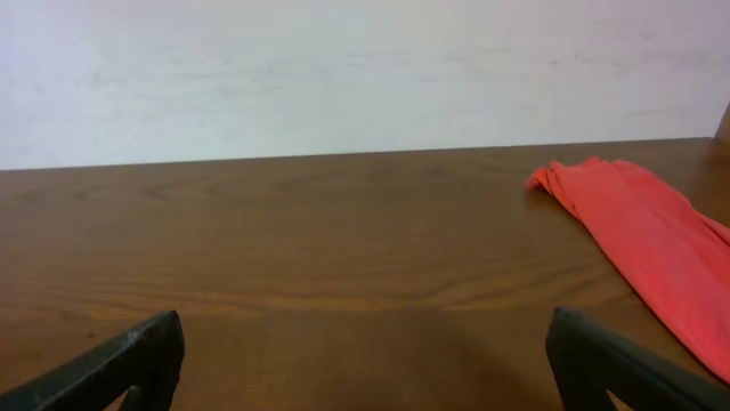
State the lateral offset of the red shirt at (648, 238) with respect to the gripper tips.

right: 28.1 cm

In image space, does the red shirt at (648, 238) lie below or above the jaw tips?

above

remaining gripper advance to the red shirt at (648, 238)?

~24.5 cm

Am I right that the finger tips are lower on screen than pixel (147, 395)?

no

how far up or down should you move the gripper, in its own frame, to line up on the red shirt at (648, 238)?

down: 11.0 cm

